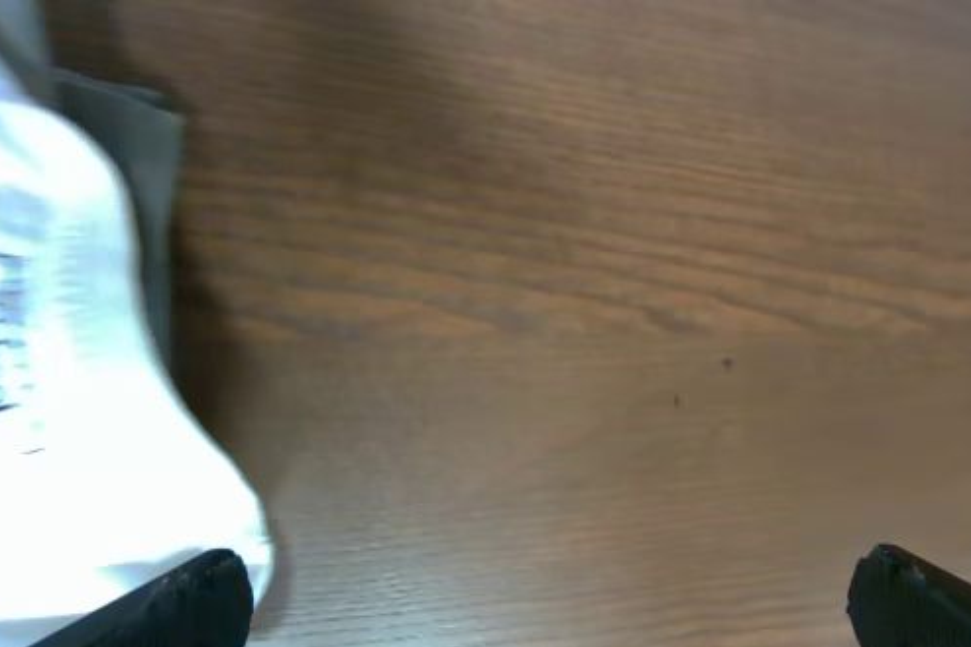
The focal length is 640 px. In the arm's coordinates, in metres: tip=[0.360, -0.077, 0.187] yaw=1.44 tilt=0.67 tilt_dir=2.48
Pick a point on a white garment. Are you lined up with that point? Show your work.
White garment: at (83, 490)
Going straight down, the gripper lands at: (378, 476)
Error right in the picture ≈ -0.085 m
Error up in the picture ≈ 0.005 m, after correcting for the viewing angle (in raw pixels, the point is below the landing spot)
Picture right, in the arm's axes = (cos(yaw), sin(yaw)) = (cos(1.44), sin(1.44)) = (0.130, 0.991)
Picture up, in the arm's axes = (-sin(yaw), cos(yaw)) = (-0.991, 0.130)
Move = error right * picture right + error up * picture up = -0.085 * (0.130, 0.991) + 0.005 * (-0.991, 0.130) = (-0.016, -0.084) m
Goal = tip + move = (0.360, -0.077) + (-0.016, -0.084) = (0.344, -0.161) m
Length of the move = sqrt((-0.016)^2 + (-0.084)^2) = 0.086 m
Lined up (within 0.02 m)? 0.086 >= 0.02, so no
